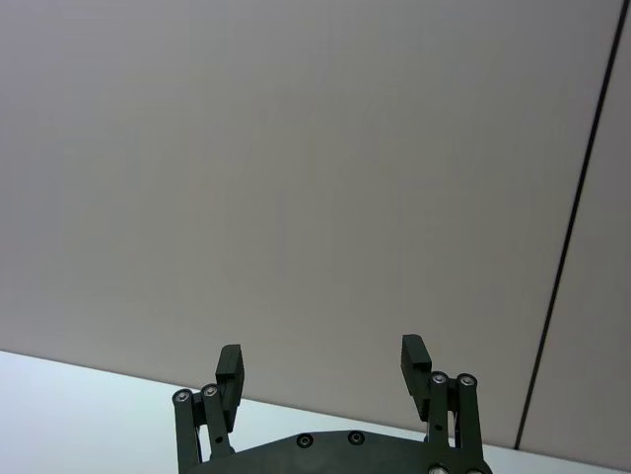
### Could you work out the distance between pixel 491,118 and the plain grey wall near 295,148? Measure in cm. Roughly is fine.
16 centimeters

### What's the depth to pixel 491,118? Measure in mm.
294 millimeters

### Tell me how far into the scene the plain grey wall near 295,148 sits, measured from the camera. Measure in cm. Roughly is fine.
34 centimeters

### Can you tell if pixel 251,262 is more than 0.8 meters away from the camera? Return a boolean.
false

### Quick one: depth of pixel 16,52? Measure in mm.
370 millimeters

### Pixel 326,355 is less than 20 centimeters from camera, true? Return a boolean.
false

